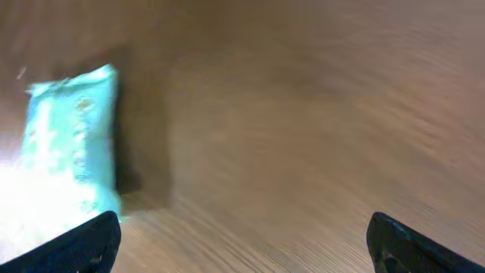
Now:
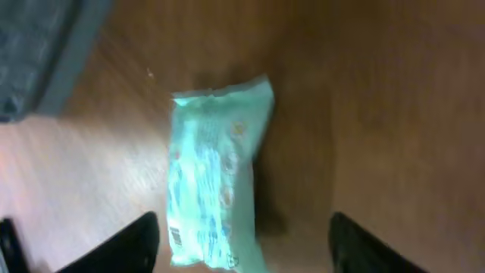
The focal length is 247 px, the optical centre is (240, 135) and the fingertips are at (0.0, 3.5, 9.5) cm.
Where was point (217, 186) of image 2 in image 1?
[68, 151]
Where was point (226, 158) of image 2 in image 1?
[75, 126]
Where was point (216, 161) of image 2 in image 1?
[67, 130]
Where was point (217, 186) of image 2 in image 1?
[68, 151]
